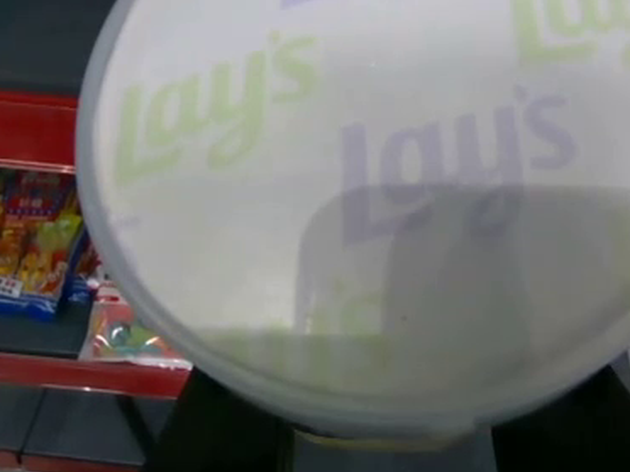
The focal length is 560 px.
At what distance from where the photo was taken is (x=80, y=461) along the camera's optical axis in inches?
38.67

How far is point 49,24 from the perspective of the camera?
1.021 ft

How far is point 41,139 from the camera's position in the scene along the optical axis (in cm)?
28.8

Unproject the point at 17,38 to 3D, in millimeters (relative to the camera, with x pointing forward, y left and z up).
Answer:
(304, 158, 106)

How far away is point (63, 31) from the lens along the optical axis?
0.308m

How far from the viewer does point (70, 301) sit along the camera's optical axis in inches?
26.56

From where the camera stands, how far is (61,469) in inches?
39.45

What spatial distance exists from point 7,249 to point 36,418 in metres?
0.466

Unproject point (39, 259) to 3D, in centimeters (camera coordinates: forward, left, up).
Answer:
(67.8, 33.0, -2.9)

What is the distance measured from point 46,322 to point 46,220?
0.130 meters

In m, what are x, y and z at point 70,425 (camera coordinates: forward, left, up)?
(1.002, 0.437, -0.340)

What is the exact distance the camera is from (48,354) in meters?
0.649

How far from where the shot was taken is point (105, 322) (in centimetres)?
65.2

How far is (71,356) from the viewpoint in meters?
0.649
